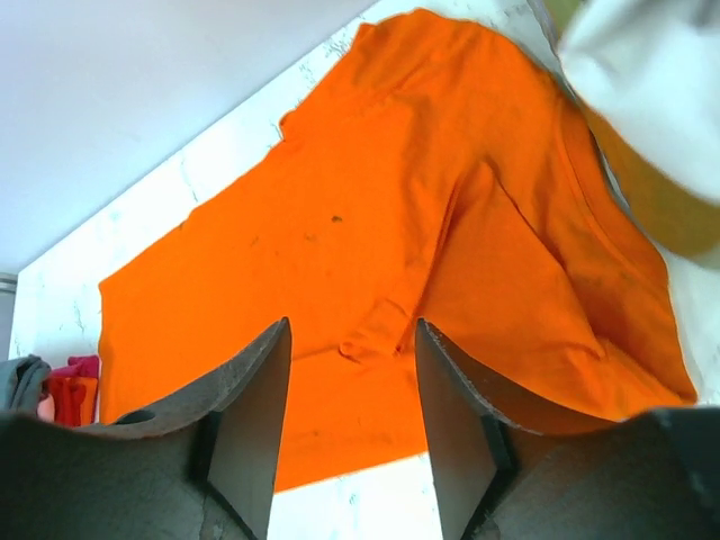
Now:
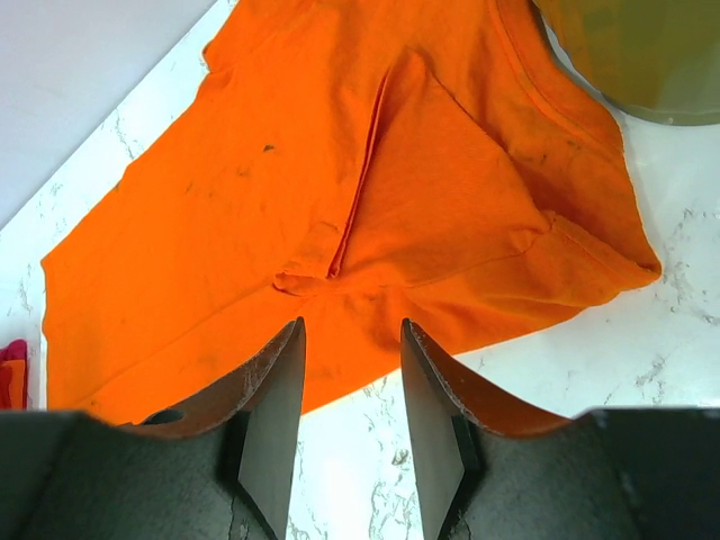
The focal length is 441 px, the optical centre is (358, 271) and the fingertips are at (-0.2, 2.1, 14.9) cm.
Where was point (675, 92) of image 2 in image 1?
out of view
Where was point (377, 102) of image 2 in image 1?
[450, 203]
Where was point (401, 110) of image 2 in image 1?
[468, 211]
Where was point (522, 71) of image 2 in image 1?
[582, 199]
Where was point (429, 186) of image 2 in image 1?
[491, 285]
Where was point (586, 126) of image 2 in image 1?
[637, 262]
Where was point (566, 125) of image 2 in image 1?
[619, 257]
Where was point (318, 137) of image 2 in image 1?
[388, 220]
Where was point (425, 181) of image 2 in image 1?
[488, 280]
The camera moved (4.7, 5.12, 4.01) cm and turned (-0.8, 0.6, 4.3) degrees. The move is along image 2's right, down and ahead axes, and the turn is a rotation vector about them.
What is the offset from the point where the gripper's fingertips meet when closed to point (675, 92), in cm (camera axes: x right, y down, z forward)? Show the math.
Same point in image 1: out of view, so can't triangulate
Depth ≈ 17.2 cm
Right of the camera ≈ 12.6 cm
Down from the camera ≈ -7.1 cm
Offset = (right, down, depth) - fingertips = (12.6, -7.1, 17.2) - (-0.2, 2.1, 14.9) = (12.8, -9.2, 2.3) cm
Would the fingertips close on that exact spot? no
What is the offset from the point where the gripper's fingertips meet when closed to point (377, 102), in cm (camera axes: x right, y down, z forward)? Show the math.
Same point in image 1: (450, 203)
Lens distortion: small
Without the rotation = (450, 203) rotated by (0.8, -0.6, -4.3) degrees = (440, 190)
Parallax in y = 190 - 102 = 88 px
Pixels from centre = 190 - 271 = -81 px
Depth = (focal length × move down - pixels from centre × move ahead) / parallax = (441 × 5.12 - (-81) × 4.01) / 88 = (2257.92 - (-324.81)) / 88 = 2582.73 / 88 = 29.3 cm
Right of the camera = (x - centre x) × depth / focal length = (377 - 358) × 29.3 / 441 = 1.3 cm
Down from the camera = (y - centre y) × depth / focal length = (102 - 271) × 29.3 / 441 = -11.2 cm
Offset = (right, down, depth) - fingertips = (1.3, -11.2, 29.3) - (-0.2, 2.1, 14.9) = (1.5, -13.3, 14.4) cm
Would the fingertips close on that exact spot? no
